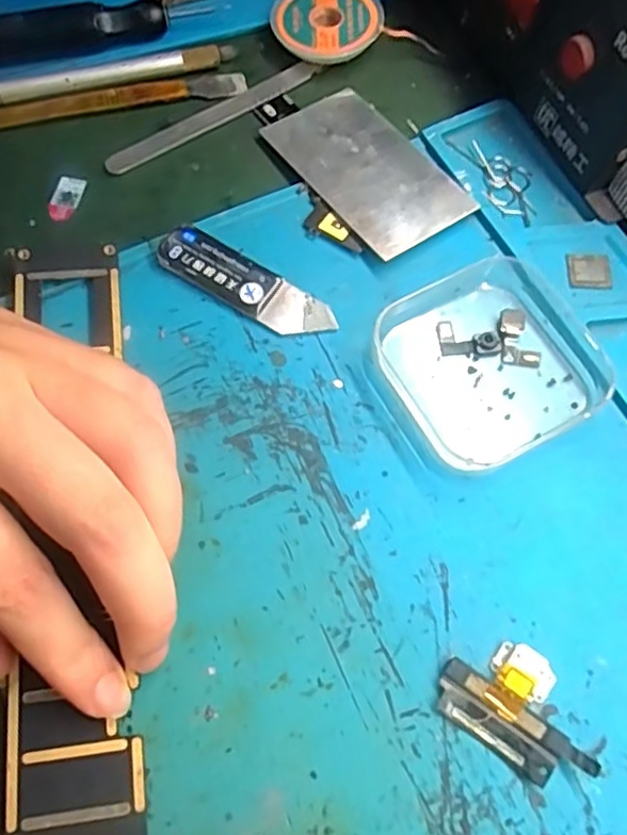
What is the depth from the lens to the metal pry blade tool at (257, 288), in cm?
23.6
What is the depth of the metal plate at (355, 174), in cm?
25.5
